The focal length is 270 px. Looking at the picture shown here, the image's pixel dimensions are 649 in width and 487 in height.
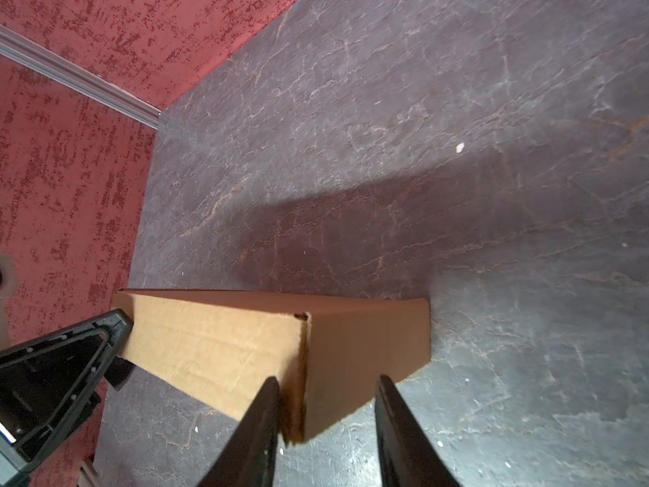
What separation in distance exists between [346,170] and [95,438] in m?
0.74

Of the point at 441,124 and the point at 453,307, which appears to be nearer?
the point at 453,307

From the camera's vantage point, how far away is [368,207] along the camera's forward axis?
257 millimetres

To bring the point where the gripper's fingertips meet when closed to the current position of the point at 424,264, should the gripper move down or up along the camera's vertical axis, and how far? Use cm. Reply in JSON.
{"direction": "up", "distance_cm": 3.3}

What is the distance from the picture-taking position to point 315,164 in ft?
1.01

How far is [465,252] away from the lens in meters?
0.20

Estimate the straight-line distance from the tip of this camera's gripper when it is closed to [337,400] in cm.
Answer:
0.9

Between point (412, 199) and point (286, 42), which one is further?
point (286, 42)

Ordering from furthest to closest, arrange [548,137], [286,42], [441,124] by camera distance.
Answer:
[286,42] → [441,124] → [548,137]

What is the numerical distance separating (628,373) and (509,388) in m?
0.06

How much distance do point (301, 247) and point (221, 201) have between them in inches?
7.44

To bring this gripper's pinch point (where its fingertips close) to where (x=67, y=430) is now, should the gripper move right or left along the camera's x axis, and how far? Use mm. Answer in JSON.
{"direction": "left", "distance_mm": 153}

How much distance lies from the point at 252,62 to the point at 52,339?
1.396ft

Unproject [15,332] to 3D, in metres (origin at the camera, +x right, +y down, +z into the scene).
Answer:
(-0.563, 0.151, 0.500)

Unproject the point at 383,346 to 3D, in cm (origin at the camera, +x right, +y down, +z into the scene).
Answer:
(2.9, 4.7, 13.4)

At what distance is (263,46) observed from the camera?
1.392 feet

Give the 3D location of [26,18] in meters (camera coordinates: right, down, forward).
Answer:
(-0.527, -0.373, 0.471)

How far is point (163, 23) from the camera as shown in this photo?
1.528 feet

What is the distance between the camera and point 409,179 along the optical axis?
0.24 m

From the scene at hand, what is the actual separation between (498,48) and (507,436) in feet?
0.84

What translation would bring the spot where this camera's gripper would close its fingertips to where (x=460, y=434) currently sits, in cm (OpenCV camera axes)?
(9.1, 7.0, 8.8)

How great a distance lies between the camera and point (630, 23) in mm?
165

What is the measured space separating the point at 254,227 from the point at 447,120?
0.805ft

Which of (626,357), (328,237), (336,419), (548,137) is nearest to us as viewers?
(336,419)

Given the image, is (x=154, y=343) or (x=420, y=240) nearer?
(x=154, y=343)

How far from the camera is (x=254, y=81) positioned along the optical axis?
421mm

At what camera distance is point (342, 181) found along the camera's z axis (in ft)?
0.92
